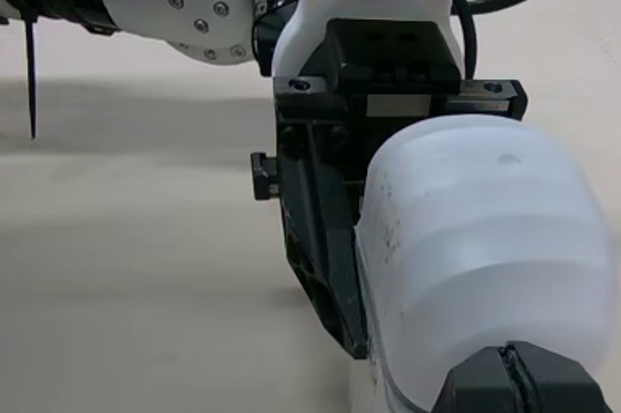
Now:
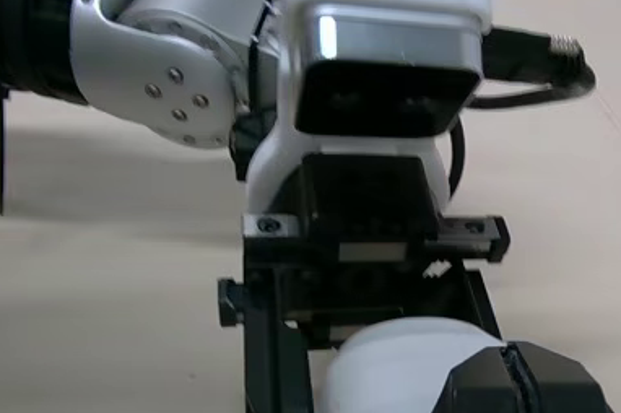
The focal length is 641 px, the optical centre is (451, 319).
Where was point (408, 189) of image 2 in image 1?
[428, 46]
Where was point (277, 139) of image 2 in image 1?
[302, 9]
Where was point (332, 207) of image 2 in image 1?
[362, 59]
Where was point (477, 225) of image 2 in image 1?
[495, 85]
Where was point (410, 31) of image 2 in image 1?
out of view
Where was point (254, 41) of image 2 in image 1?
out of view
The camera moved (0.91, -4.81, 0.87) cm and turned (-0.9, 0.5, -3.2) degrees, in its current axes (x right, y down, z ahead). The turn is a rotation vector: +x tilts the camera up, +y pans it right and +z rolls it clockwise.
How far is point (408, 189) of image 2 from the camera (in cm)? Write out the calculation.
In image 1: (428, 46)
Lens distortion: small
Corrected for the turn = (428, 46) rotated by (0.9, -0.5, 3.2) degrees = (438, 33)
Shift in y = 33 − 189 = -156 px
Pixels from centre = 33 − 319 = -286 px
Depth = (focal length × move down − pixels from centre × move ahead) ÷ shift = (641 × (-4.81) − (-286) × 0.87) ÷ (-156) = (-3083.21 − (-248.82)) ÷ (-156) = -2834.39 ÷ (-156) = 18.2 cm
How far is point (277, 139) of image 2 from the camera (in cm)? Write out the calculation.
In image 1: (302, 9)
Lens distortion: small
Corrected for the turn = (302, 9) rotated by (0.9, -0.5, 3.2) degrees = (313, -12)
Shift in y = -12 − 139 = -151 px
Pixels from centre = -12 − 319 = -331 px
Depth = (focal length × move down − pixels from centre × move ahead) ÷ shift = (641 × (-4.81) − (-331) × 0.87) ÷ (-151) = (-3083.21 − (-287.97)) ÷ (-151) = -2795.24 ÷ (-151) = 18.5 cm
